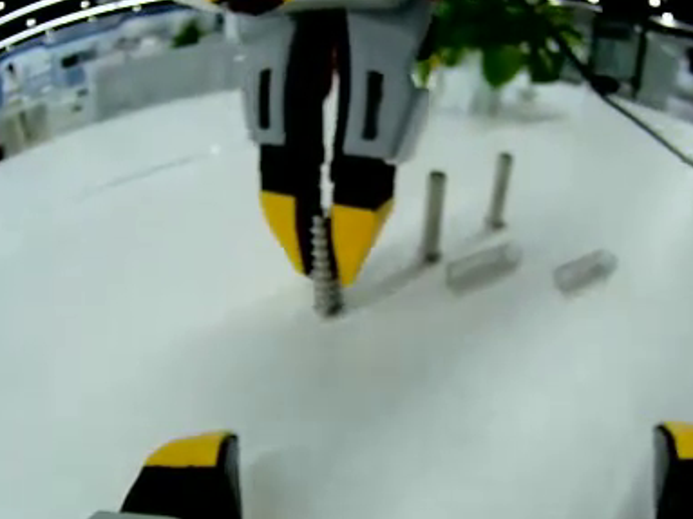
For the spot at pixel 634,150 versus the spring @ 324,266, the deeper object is the spot at pixel 634,150.
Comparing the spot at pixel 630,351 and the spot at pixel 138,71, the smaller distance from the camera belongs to the spot at pixel 630,351.
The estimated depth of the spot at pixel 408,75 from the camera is five inches.
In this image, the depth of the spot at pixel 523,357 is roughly seven inches.
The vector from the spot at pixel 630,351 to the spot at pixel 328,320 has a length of six inches.
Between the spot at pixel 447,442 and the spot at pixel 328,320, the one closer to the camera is the spot at pixel 447,442.
